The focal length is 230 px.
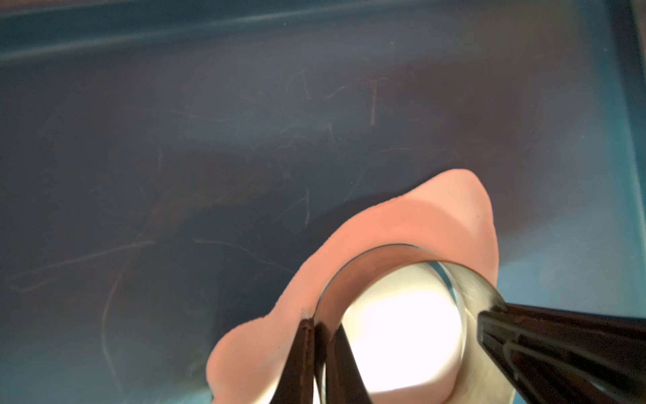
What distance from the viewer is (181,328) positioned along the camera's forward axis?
9.4 cm

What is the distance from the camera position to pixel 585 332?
0.236 ft

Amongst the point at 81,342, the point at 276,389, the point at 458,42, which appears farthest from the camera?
the point at 458,42

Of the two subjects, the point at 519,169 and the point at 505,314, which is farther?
the point at 519,169

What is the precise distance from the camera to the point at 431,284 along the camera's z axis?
0.112 m

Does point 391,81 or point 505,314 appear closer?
point 505,314

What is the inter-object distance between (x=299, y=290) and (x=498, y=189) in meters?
0.125

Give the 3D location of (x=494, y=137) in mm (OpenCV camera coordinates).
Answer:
(100, -34, 130)

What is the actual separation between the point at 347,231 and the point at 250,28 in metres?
0.095

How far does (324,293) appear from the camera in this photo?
4.01 inches

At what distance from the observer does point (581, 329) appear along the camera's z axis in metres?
0.073

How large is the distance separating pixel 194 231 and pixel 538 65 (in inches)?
8.26

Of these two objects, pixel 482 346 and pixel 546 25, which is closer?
pixel 482 346

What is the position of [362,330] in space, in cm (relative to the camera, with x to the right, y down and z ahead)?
(1.9, 5.6, 10.4)

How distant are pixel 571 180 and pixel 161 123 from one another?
0.760 feet

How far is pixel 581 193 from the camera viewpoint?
0.146 meters

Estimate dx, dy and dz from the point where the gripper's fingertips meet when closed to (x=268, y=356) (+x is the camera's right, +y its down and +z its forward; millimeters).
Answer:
(-22, 12, 1)

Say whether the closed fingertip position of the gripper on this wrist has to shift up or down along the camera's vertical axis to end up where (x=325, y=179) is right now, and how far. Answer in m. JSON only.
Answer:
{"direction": "up", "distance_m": 0.060}

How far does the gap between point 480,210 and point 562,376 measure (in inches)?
2.65

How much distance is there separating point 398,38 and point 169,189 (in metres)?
0.127

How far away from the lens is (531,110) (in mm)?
136

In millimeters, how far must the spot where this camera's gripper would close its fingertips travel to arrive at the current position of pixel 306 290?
16

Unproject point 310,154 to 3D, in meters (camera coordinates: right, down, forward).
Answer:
(-0.005, -0.020, 0.106)

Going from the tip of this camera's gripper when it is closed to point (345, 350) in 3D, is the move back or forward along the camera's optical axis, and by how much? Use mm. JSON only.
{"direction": "back", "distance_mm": 21}

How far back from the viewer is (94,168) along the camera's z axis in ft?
0.287

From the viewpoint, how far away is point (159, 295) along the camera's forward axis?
93mm

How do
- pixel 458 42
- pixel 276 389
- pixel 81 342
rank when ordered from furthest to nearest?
pixel 458 42 → pixel 81 342 → pixel 276 389
